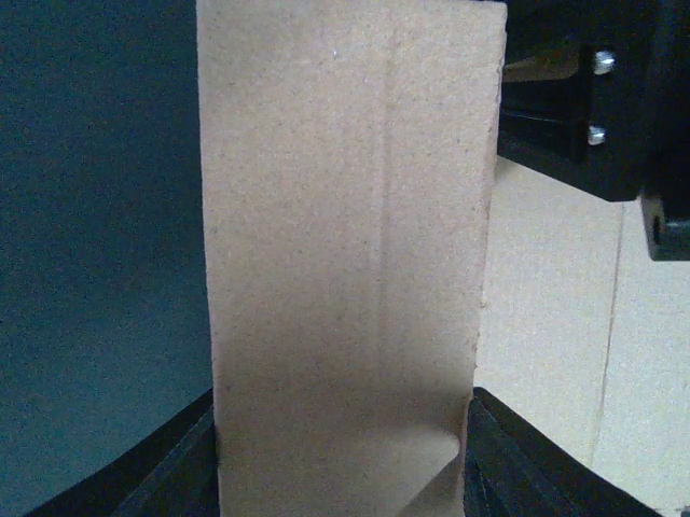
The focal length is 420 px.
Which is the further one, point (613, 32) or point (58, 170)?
point (58, 170)

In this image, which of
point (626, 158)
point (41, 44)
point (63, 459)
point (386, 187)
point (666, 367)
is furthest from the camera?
point (666, 367)

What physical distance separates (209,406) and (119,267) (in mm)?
98

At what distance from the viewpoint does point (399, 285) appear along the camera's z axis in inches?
2.85

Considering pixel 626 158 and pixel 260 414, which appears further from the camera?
pixel 626 158

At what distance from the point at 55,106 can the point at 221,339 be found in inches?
4.96

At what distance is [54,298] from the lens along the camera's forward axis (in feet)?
0.502

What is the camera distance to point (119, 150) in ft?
0.484

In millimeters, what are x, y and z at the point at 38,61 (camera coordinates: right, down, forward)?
(-103, -67, 140)

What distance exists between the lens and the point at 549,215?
170 millimetres

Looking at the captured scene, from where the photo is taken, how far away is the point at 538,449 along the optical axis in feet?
0.205

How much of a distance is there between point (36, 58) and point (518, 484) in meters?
0.181

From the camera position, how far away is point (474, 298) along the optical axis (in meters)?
0.075

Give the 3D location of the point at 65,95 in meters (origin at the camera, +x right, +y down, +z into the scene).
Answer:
(-0.096, -0.057, 0.143)

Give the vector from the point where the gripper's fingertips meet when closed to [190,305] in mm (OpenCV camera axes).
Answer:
(-59, -17, 63)

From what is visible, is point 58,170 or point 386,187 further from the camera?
point 58,170

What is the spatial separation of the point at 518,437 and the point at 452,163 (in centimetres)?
4.5

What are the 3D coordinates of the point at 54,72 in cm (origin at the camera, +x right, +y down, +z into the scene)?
(-9.8, -6.4, 14.1)

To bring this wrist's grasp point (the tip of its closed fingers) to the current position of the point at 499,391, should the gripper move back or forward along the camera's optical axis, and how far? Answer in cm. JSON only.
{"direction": "forward", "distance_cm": 8.5}

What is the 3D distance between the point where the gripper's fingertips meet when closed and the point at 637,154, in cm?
9.2

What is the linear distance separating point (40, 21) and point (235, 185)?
0.130 metres

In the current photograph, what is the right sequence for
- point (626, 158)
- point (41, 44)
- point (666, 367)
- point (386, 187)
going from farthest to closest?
point (666, 367)
point (41, 44)
point (626, 158)
point (386, 187)

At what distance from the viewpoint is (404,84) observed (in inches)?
2.61

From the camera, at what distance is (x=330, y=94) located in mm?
65

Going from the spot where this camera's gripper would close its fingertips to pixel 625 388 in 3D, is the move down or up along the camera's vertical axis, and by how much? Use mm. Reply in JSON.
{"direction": "down", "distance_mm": 24}

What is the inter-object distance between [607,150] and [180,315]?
14.7cm

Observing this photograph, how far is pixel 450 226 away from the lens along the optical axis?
7.2 centimetres
